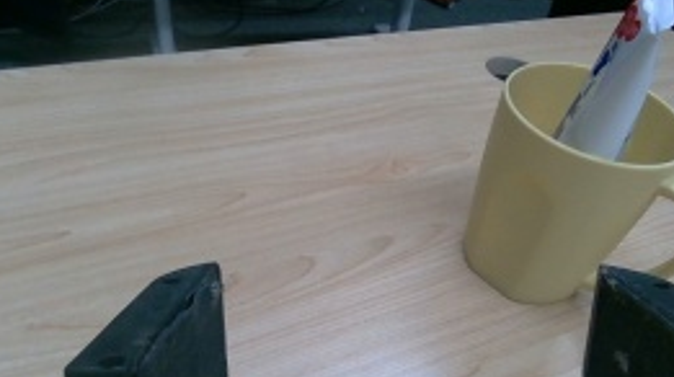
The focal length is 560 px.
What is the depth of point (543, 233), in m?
0.266
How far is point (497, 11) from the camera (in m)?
2.273
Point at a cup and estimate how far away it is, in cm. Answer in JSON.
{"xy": [561, 202], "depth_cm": 24.9}
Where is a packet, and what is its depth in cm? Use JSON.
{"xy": [597, 120], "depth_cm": 22.8}
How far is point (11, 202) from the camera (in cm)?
30.7
